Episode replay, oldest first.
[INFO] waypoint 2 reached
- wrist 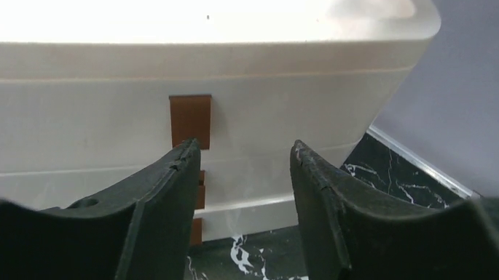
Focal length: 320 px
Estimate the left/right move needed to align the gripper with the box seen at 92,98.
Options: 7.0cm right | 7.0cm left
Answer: 7.0cm left
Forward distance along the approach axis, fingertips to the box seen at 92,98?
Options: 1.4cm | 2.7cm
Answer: 1.4cm
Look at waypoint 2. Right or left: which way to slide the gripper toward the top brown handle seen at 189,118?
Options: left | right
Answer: left
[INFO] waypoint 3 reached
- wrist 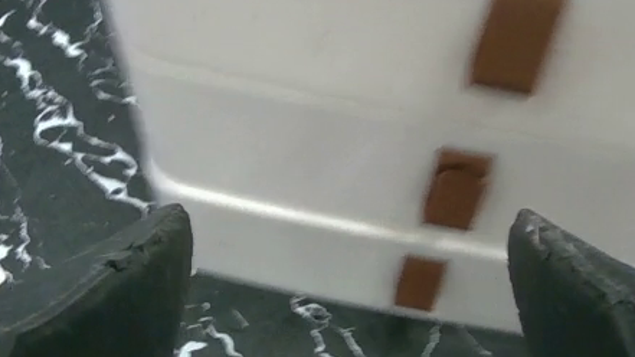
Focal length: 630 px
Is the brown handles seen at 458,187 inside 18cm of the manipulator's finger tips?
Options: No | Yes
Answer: Yes
